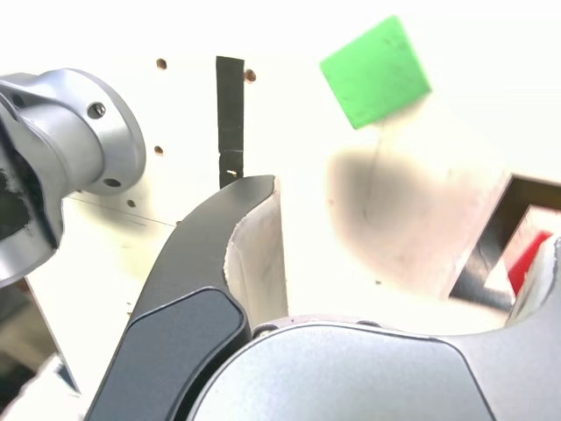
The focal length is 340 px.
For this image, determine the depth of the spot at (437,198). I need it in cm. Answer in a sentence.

The distance between the lens and the spot at (437,198) is 22.3 centimetres.

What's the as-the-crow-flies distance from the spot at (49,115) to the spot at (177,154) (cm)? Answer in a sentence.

The distance separating the spot at (49,115) and the spot at (177,154) is roughly 8.9 centimetres.

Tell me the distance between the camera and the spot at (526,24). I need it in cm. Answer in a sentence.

Along the camera's viewing axis, the spot at (526,24) is 16.5 centimetres out.

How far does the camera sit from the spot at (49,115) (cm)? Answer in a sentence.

The range from the camera to the spot at (49,115) is 23.3 centimetres.

